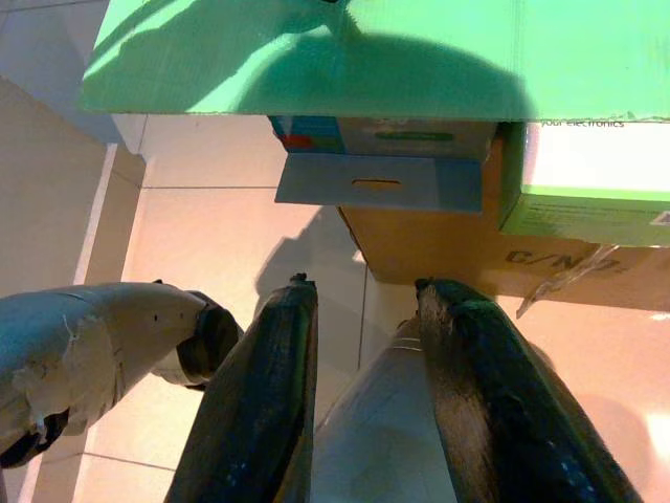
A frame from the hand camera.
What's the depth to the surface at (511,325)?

7.4 cm.

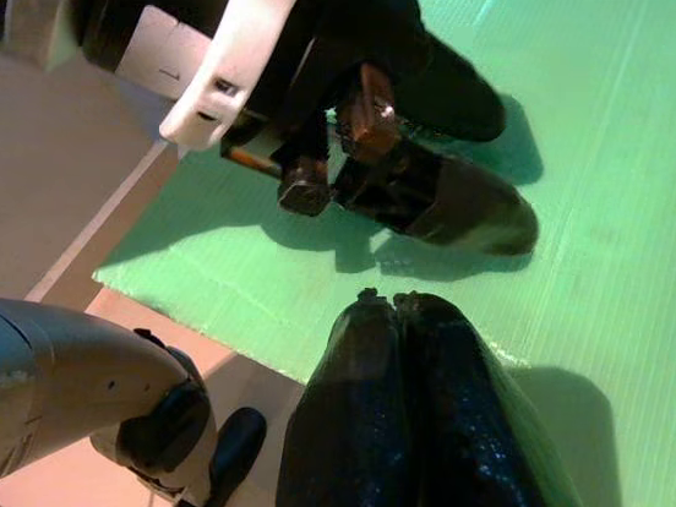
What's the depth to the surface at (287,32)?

10.0 cm.

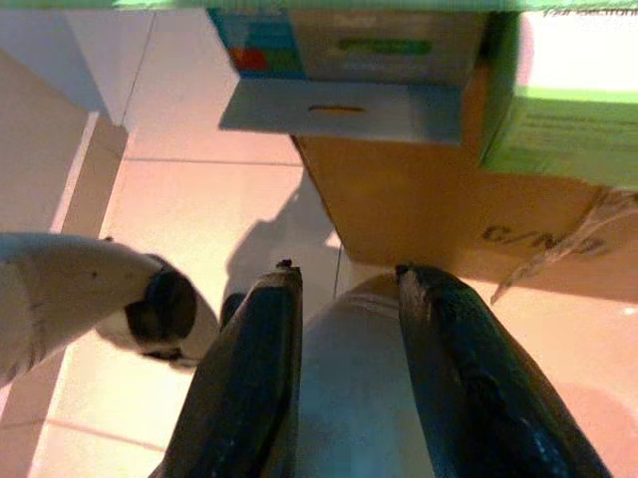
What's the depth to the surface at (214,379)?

6.2 cm.

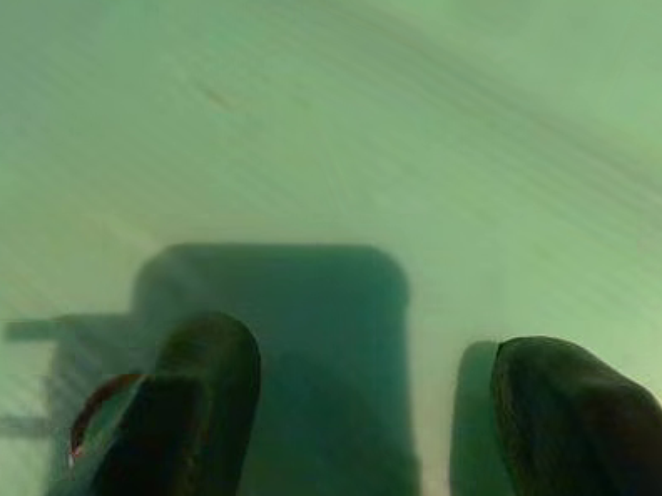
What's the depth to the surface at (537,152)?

12.6 cm.

